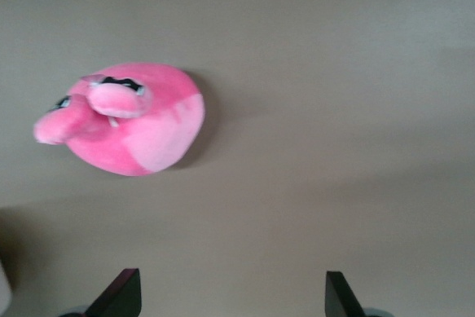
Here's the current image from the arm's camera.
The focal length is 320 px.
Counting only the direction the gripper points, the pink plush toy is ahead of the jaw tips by 16.1cm.
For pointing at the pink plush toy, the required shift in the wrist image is up.
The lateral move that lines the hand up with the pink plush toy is 11.3cm to the left.
